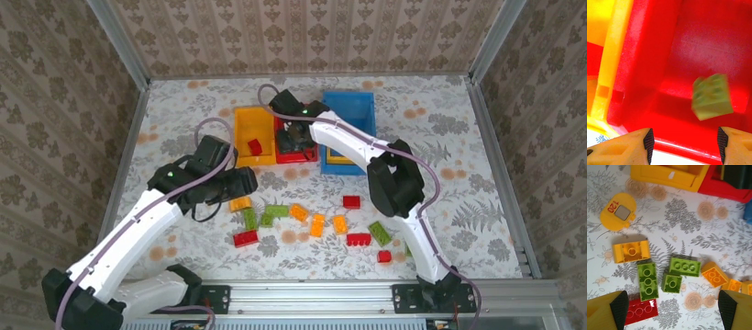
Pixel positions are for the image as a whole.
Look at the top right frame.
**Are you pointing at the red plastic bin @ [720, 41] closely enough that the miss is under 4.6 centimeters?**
No.

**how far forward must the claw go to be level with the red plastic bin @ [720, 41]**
Estimated 8 centimeters.

